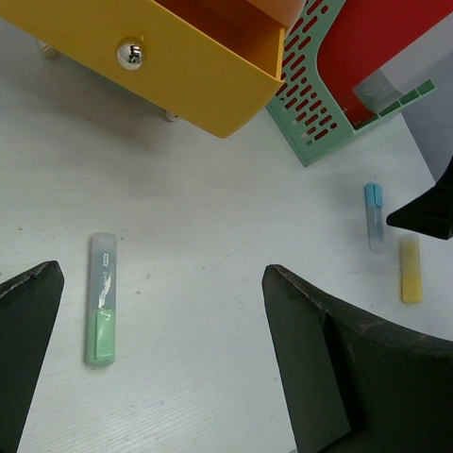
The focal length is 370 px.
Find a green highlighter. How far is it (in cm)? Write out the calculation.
Pixel: (102, 274)
Opposite edges: (99, 365), (102, 233)
Size in pixels = √((102 - 99)² + (365 - 233)²) = 132 px
Real size ≈ 11.8 cm
Distance = focal length × real size / size in pixels = 370 × 11.8 / 132 = 33.1 cm
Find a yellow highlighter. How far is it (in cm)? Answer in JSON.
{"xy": [411, 244], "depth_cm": 57.3}
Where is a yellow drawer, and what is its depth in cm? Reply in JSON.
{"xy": [211, 68], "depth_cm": 27.7}
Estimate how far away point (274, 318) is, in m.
0.14
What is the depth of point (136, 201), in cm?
39.0
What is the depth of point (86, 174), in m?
0.37
